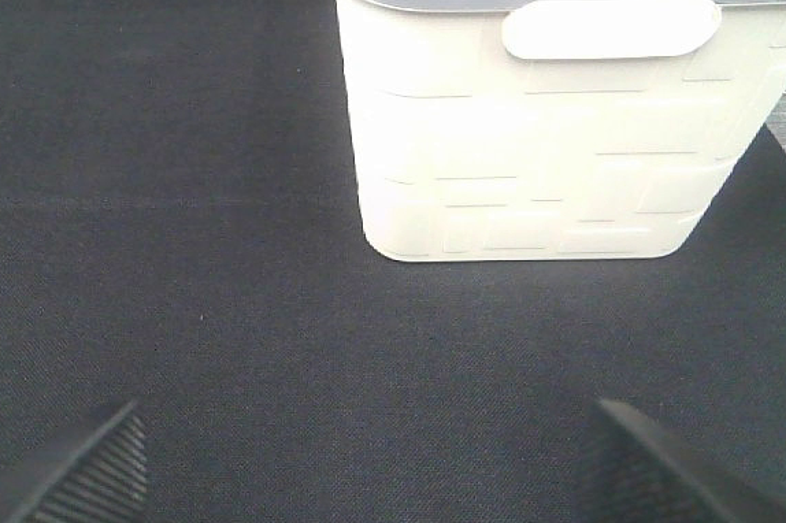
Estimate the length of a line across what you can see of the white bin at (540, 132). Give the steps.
Actual span ≈ 21.2 cm
Edges: (349, 115), (768, 115)
Span in pixels = 768 - 349 = 419 px
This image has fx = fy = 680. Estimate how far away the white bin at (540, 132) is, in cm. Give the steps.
Depth = focal length × actual span / span in pixels = 680 × 21.2 / 419 = 34.4 cm
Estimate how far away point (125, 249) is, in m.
0.466
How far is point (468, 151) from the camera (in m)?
0.365
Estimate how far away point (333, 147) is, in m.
0.533
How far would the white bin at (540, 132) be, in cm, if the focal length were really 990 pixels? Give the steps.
Depth = focal length × actual span / span in pixels = 990 × 21.2 / 419 = 50.1 cm
